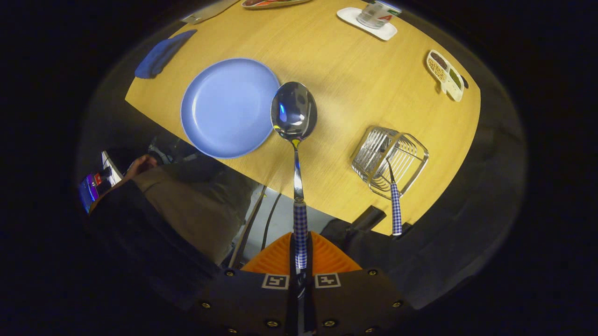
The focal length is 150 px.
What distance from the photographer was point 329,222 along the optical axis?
1.198 metres

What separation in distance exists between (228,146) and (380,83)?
12.41 inches

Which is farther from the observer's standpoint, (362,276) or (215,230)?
(215,230)

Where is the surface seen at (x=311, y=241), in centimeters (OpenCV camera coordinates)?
(0.7, 6.3, 11.4)

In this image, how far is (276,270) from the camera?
0.246 feet

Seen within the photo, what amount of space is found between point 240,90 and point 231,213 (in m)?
0.325

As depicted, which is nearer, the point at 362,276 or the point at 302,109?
the point at 362,276

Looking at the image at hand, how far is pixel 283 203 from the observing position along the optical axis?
113.6cm

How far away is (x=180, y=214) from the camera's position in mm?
223

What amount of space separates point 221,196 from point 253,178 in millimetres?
133

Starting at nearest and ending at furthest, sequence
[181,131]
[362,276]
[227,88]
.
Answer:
[362,276], [227,88], [181,131]

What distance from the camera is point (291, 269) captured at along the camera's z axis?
0.076m

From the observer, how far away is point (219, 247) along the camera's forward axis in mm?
262

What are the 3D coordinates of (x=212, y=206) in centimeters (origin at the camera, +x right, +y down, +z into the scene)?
(-21.0, 8.5, 30.6)

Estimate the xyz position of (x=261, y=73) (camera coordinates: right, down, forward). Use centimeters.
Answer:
(-6.9, -19.4, 19.7)

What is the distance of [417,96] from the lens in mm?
213

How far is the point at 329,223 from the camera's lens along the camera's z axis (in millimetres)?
1199

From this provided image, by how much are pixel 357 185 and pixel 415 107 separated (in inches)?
9.48

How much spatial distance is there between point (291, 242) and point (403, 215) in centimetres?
40.1

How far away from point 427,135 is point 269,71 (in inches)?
13.99

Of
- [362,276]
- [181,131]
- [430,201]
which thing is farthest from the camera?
[430,201]

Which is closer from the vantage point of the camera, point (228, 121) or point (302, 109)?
point (302, 109)

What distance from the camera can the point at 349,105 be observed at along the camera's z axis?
0.773 feet
